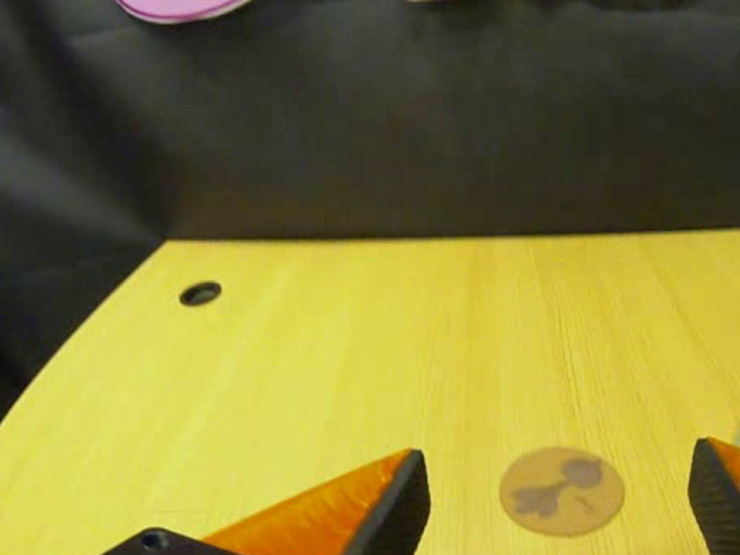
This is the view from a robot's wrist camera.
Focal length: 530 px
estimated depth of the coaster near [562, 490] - 12.2 in
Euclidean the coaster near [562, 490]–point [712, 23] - 22.6 in
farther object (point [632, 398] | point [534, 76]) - Point [534, 76]
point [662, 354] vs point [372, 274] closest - Point [662, 354]
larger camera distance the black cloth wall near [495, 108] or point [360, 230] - Point [360, 230]
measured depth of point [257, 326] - 21.4 in
